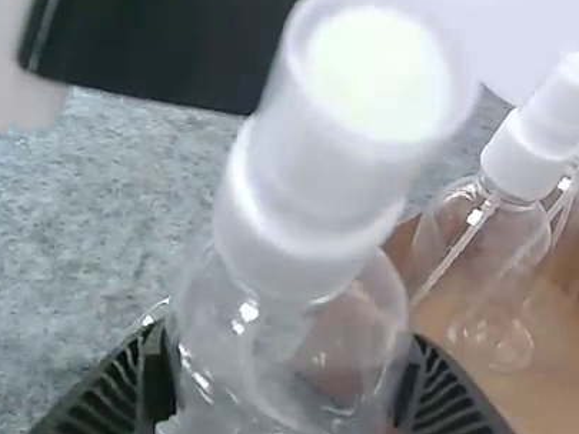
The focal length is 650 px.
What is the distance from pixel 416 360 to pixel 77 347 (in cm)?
16.3

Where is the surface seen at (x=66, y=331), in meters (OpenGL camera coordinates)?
(-0.084, -0.044, -0.245)

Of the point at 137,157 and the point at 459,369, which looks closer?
the point at 459,369

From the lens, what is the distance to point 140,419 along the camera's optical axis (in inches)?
4.01

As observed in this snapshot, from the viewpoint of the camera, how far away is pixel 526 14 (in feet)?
1.559

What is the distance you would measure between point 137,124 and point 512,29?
11.72 inches

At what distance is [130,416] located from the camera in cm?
10.1

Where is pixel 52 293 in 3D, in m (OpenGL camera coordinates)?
(-0.094, -0.030, -0.257)

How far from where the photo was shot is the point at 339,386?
4.72 inches

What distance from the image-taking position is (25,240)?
275 mm

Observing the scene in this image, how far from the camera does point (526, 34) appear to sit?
483 millimetres

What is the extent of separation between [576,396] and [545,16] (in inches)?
11.68

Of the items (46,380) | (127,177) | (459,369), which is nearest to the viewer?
(459,369)

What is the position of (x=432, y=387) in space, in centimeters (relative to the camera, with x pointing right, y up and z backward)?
(2.3, -2.8, -10.7)

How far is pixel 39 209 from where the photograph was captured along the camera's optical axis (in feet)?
0.955

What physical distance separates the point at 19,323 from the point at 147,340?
145 millimetres

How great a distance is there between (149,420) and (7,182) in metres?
0.229

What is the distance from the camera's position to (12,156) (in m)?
0.316

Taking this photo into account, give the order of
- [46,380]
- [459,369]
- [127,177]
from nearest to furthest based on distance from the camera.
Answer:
1. [459,369]
2. [46,380]
3. [127,177]

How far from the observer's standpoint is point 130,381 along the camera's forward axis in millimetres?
108

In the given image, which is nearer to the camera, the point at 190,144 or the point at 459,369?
the point at 459,369

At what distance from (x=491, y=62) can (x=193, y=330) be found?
1.488 feet
